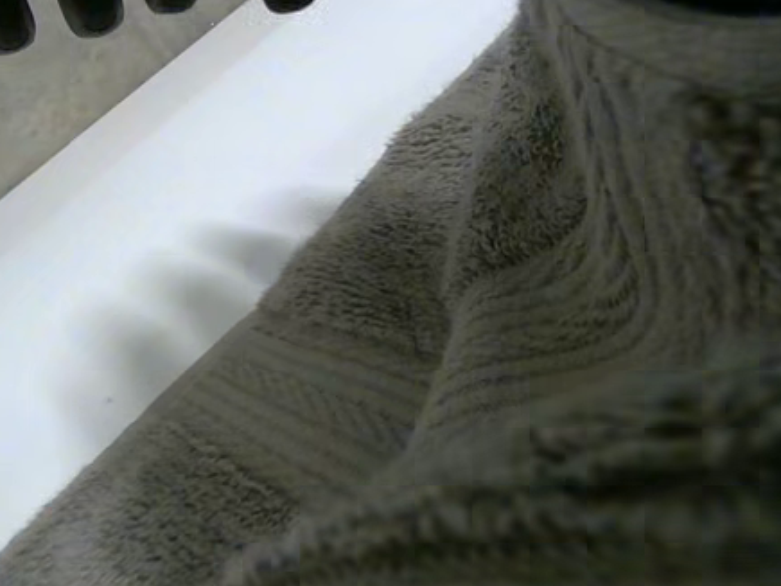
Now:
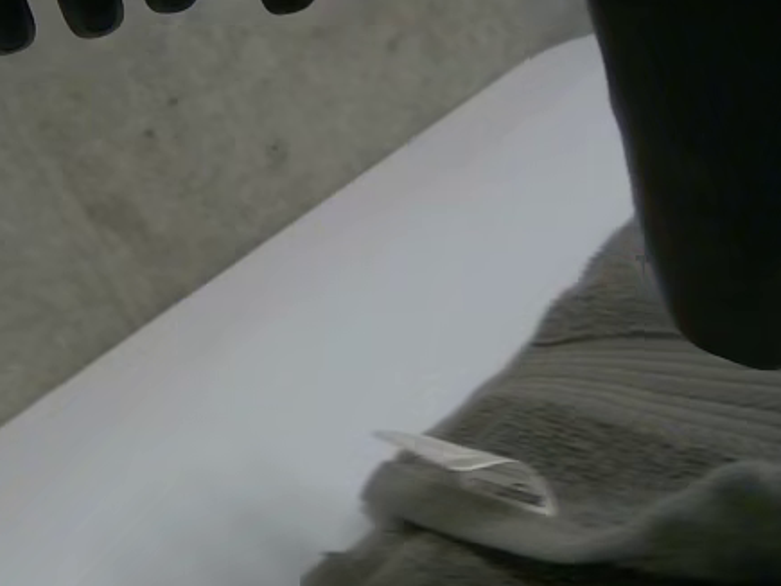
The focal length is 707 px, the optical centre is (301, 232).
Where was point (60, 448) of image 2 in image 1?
[112, 162]
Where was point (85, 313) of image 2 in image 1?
[109, 44]
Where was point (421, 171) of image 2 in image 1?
out of view
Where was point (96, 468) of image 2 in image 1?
[160, 163]
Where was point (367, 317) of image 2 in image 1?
out of view
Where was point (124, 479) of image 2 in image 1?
[197, 162]
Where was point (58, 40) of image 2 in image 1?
out of view
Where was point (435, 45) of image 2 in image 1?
out of view
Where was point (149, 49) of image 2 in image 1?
out of view
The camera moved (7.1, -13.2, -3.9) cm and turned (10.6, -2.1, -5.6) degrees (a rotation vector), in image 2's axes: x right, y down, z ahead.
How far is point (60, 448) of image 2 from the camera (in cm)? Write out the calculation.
Match in image 1: (112, 162)
Lens distortion: small
With the camera's turn undone = (112, 162) rotated by (-10.6, 2.1, 5.6) degrees = (141, 276)
Disparity in y = 276 − 448 = -172 px
Pixels from centre = 276 − 232 = 44 px
Depth = (focal length × move down − pixels from centre × move ahead) ÷ disparity = (707 × (-13.2) − 44 × (-3.9)) ÷ (-172) = (-9332.4 − (-171.6)) ÷ (-172) = -9160.8 ÷ (-172) = 53.3 cm
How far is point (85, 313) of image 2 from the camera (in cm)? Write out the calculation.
Match in image 1: (109, 44)
Lens distortion: small
With the camera's turn undone = (109, 44) rotated by (-10.6, 2.1, 5.6) degrees = (155, 164)
Disparity in y = 164 − 313 = -149 px
Pixels from centre = 164 − 232 = -68 px
Depth = (focal length × move down − pixels from centre × move ahead) ÷ disparity = (707 × (-13.2) − (-68) × (-3.9)) ÷ (-149) = (-9332.4 − 265.2) ÷ (-149) = -9597.6 ÷ (-149) = 64.4 cm
